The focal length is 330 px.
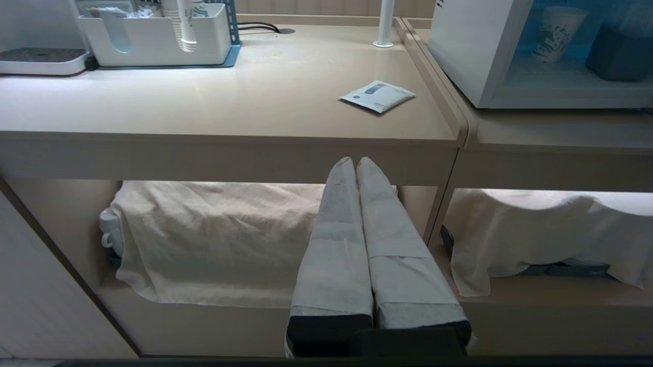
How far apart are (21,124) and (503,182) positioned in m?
0.84

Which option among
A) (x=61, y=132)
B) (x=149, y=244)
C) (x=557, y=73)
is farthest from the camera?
(x=149, y=244)

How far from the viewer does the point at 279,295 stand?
882 millimetres

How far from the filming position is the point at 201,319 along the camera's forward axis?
934mm

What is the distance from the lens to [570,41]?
2.110ft

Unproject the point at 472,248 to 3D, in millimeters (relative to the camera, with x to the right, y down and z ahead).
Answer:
(397, 166, 895)

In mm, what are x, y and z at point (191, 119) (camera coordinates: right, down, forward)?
(-236, -120, 578)

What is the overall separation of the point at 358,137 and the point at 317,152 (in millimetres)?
73

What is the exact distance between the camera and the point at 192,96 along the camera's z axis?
64.6 cm

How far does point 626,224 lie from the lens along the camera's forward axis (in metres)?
0.79

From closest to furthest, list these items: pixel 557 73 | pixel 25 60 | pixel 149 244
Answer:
1. pixel 557 73
2. pixel 25 60
3. pixel 149 244

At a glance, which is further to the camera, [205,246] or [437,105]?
[205,246]

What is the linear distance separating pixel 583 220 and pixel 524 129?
423 mm

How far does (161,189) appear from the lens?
0.88m

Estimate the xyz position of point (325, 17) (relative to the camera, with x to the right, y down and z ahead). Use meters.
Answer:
(-0.001, -0.549, 1.064)

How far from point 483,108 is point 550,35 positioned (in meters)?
0.20

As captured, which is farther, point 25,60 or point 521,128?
point 25,60

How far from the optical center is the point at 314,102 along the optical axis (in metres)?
0.63

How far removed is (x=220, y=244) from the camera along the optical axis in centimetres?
87.3

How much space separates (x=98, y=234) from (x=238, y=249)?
36.6cm

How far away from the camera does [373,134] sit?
1.801 ft

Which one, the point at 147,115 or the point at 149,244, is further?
the point at 149,244

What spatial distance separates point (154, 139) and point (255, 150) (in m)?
0.17
